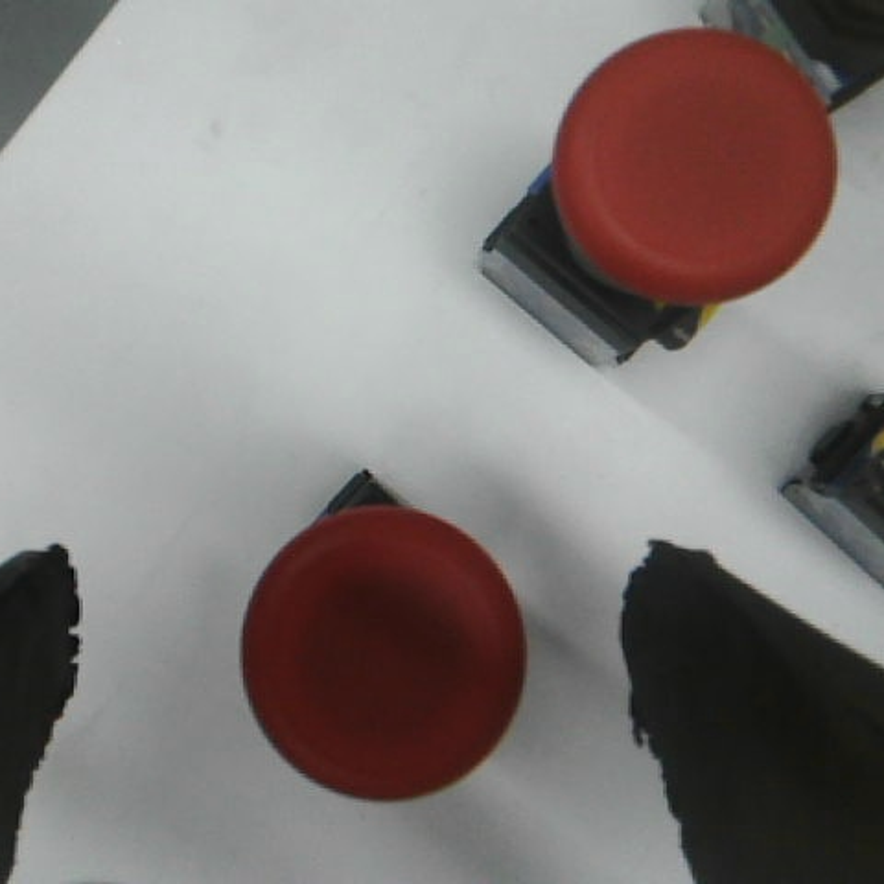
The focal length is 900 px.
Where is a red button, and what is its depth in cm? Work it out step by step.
Position in the image: (695, 151)
Endpoints: (553, 166), (835, 166)
Apparent span = 835 − 553 = 282 px
Physical span ≈ 3.8 cm
Depth = focal length × physical span / apparent span = 900 × 3.8 / 282 = 12.1 cm
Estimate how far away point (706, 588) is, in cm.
10.6
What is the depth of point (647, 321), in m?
0.159
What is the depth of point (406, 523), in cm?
12.2
